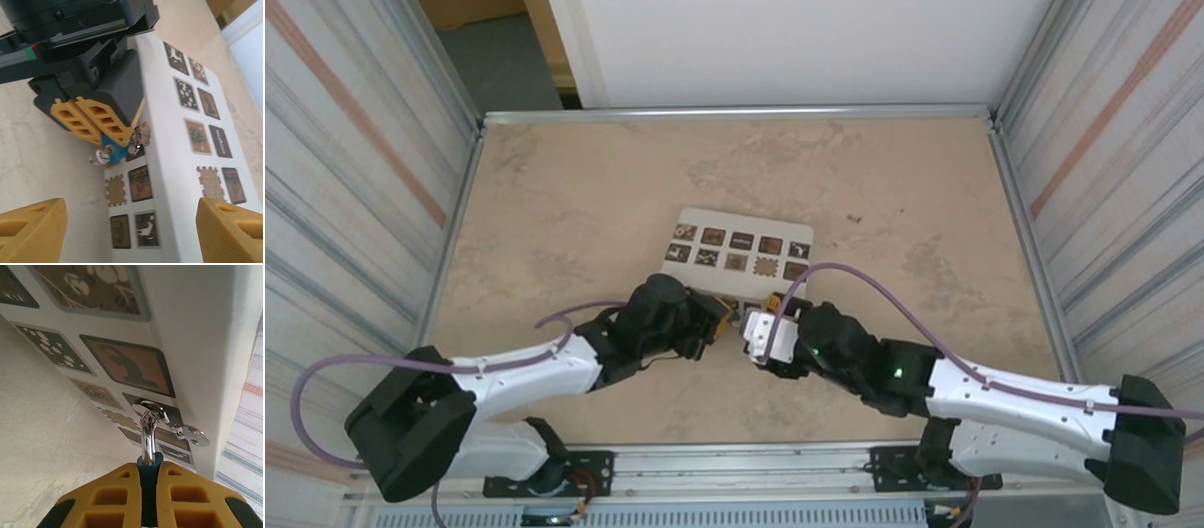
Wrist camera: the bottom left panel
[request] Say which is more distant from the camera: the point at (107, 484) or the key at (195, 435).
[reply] the key at (195, 435)
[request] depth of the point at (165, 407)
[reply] 0.08 m
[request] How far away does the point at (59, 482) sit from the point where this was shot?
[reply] 0.20 m
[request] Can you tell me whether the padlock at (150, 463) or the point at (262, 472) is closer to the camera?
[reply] the padlock at (150, 463)
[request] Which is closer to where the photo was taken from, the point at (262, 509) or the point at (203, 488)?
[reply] the point at (203, 488)
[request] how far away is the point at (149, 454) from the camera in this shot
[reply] 0.09 m
